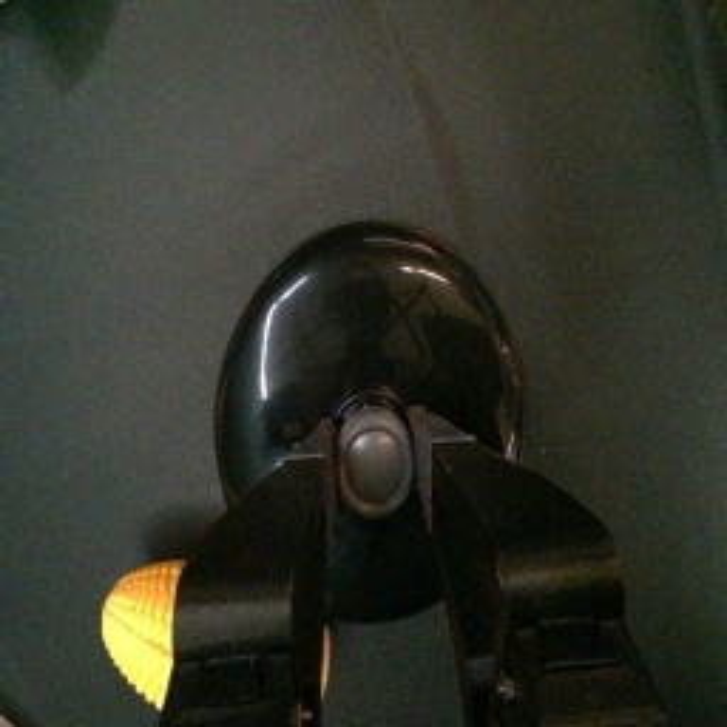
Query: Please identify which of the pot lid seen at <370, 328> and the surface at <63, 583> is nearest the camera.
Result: The pot lid seen at <370, 328>
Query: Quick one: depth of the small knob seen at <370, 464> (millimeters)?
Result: 132 millimeters
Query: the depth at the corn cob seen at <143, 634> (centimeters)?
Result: 14.6 centimeters
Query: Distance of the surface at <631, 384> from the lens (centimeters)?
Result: 17.4 centimeters
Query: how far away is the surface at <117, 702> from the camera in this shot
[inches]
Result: 7.6 inches
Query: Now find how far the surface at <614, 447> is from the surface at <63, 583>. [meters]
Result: 0.229 meters
